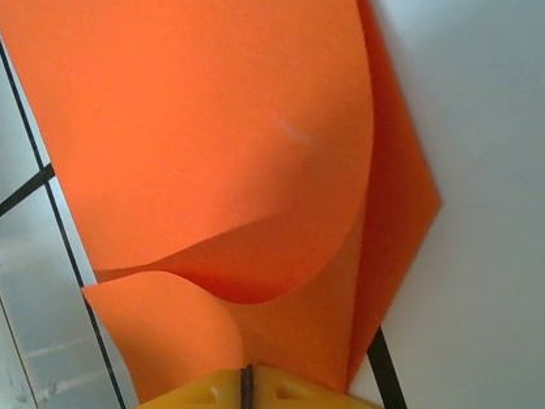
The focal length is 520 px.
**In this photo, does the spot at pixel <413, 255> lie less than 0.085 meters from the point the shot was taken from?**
Yes

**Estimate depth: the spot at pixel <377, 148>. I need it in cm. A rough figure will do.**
The spot at pixel <377, 148> has a depth from the camera of 6 centimeters.

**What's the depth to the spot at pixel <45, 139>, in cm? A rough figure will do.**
The range from the camera to the spot at pixel <45, 139> is 13 centimeters.

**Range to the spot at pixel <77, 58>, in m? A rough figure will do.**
The spot at pixel <77, 58> appears at a camera distance of 0.11 meters.

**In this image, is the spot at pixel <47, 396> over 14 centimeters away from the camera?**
Yes

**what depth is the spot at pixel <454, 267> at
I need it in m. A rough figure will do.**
The distance from the camera to the spot at pixel <454, 267> is 0.06 meters.

